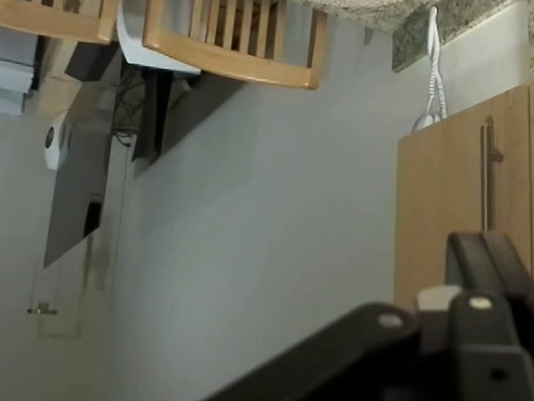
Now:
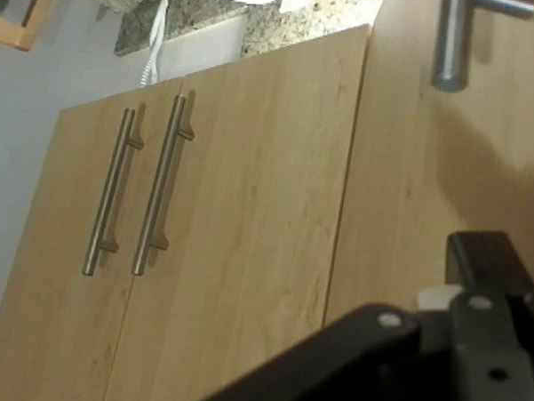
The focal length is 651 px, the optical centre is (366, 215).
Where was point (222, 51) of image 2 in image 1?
[506, 42]
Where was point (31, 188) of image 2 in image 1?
[343, 208]
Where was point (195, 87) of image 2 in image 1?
out of view
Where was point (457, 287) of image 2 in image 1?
on the gripper
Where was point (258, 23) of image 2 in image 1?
out of view
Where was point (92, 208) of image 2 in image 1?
[465, 225]
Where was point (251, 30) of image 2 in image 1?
out of view
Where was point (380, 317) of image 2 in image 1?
on the gripper
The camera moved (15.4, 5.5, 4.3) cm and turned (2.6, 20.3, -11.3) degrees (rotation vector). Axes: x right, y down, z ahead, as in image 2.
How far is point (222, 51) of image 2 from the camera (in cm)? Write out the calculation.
Same point in image 1: (506, 42)
Lens distortion: small
Corrected for the turn = (506, 42) rotated by (-2.6, -20.3, 11.3) degrees = (301, 84)
Shift in x = 301 - 222 = 79 px
Pixels from centre = 301 - 366 = -65 px
Depth = (focal length × move right - pixels from centre × move ahead) / shift = (651 × 15.4 - (-65) × 4.3) / 79 = (10025.4 - (-279.5)) / 79 = 10304.9 / 79 = 130.4 cm
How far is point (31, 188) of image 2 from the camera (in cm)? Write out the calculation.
Same point in image 1: (343, 208)
Lens distortion: small
Corrected for the turn = (343, 208) rotated by (-2.6, -20.3, 11.3) degrees = (99, 209)
Shift in x = 99 - 31 = 68 px
Pixels from centre = 99 - 366 = -267 px
Depth = (focal length × move right - pixels from centre × move ahead) / shift = (651 × 15.4 - (-267) × 4.3) / 68 = (10025.4 - (-1148.1)) / 68 = 11173.5 / 68 = 164.3 cm
